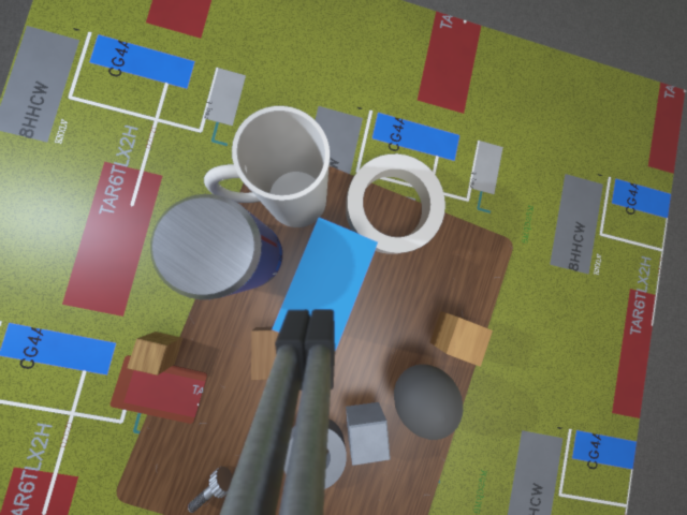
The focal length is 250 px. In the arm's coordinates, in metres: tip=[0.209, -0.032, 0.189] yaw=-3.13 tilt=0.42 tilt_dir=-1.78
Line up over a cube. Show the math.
Cube: pixel (461, 338)
Where the gripper would land: (316, 300)
Gap right in the picture ~ 0.146 m
Gap up in the picture ~ -0.046 m
Picture right, in the arm's axes = (cos(yaw), sin(yaw)) = (cos(-3.13), sin(-3.13)) = (-1.000, -0.012)
Picture up, in the arm's axes = (-sin(yaw), cos(yaw)) = (0.012, -1.000)
Move = gap right * picture right + gap up * picture up = 0.146 * (-1.000, -0.012) + (-0.046) * (0.012, -1.000) = (-0.147, 0.044) m
Target = tip + move = (0.209, -0.032) + (-0.147, 0.044) = (0.062, 0.012) m
Length of the move = sqrt((-0.147)**2 + 0.044**2) = 0.153 m
Lined up to begin with (within 0.02 m)? 0.153 >= 0.02, so no
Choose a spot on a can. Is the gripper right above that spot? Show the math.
Can: pixel (213, 248)
Where the gripper would land: (316, 300)
Gap right in the picture ~ -0.070 m
Gap up in the picture ~ 0.042 m
Picture right, in the arm's axes = (cos(yaw), sin(yaw)) = (cos(-3.13), sin(-3.13)) = (-1.000, -0.012)
Picture up, in the arm's axes = (-sin(yaw), cos(yaw)) = (0.012, -1.000)
Move = gap right * picture right + gap up * picture up = -0.070 * (-1.000, -0.012) + 0.042 * (0.012, -1.000) = (0.071, -0.041) m
Target = tip + move = (0.209, -0.032) + (0.071, -0.041) = (0.280, -0.073) m
Length of the move = sqrt(0.071**2 + (-0.041)**2) = 0.082 m
Lined up (within 0.02 m)? 0.082 >= 0.02, so no
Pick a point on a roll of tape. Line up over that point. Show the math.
Roll of tape: pixel (421, 186)
Where the gripper would land: (316, 300)
Gap right in the picture ~ 0.117 m
Gap up in the picture ~ 0.120 m
Picture right, in the arm's axes = (cos(yaw), sin(yaw)) = (cos(-3.13), sin(-3.13)) = (-1.000, -0.012)
Picture up, in the arm's axes = (-sin(yaw), cos(yaw)) = (0.012, -1.000)
Move = gap right * picture right + gap up * picture up = 0.117 * (-1.000, -0.012) + 0.120 * (0.012, -1.000) = (-0.116, -0.121) m
Target = tip + move = (0.209, -0.032) + (-0.116, -0.121) = (0.093, -0.153) m
Length of the move = sqrt((-0.116)**2 + (-0.121)**2) = 0.168 m
Lined up to begin with (within 0.02 m)? 0.168 >= 0.02, so no
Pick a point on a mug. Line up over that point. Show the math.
Mug: pixel (279, 165)
Where the gripper would land: (316, 300)
Gap right in the picture ~ -0.038 m
Gap up in the picture ~ 0.133 m
Picture right, in the arm's axes = (cos(yaw), sin(yaw)) = (cos(-3.13), sin(-3.13)) = (-1.000, -0.012)
Picture up, in the arm's axes = (-sin(yaw), cos(yaw)) = (0.012, -1.000)
Move = gap right * picture right + gap up * picture up = -0.038 * (-1.000, -0.012) + 0.133 * (0.012, -1.000) = (0.040, -0.133) m
Target = tip + move = (0.209, -0.032) + (0.040, -0.133) = (0.249, -0.165) m
Length of the move = sqrt(0.040**2 + (-0.133)**2) = 0.139 m
Lined up to begin with (within 0.02 m)? 0.139 >= 0.02, so no
